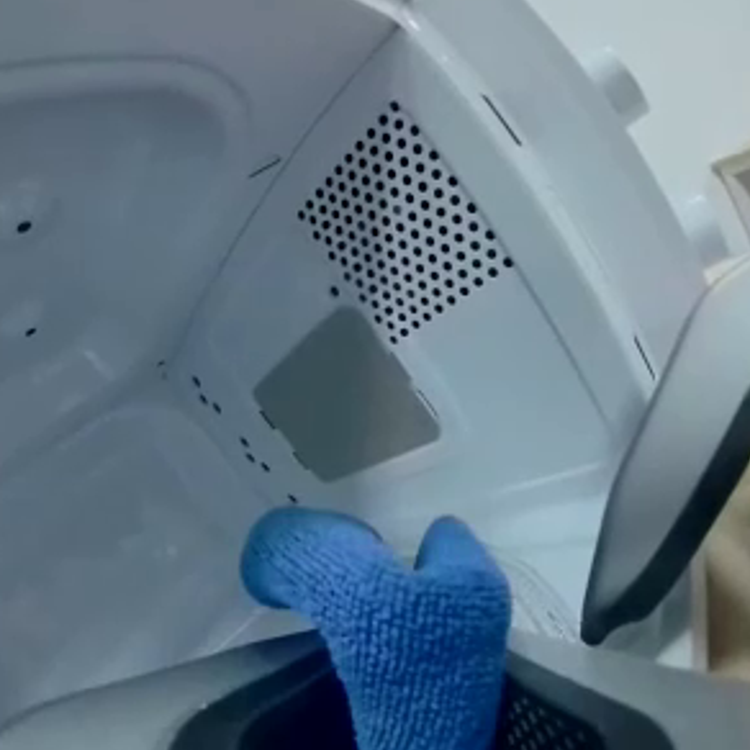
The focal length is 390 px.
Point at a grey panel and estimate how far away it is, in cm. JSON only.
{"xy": [342, 396], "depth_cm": 18.2}
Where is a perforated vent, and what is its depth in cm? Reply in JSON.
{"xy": [409, 229], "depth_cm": 12.2}
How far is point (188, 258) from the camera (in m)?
0.153
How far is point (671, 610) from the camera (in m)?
0.093
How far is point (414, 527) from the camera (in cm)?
20.8
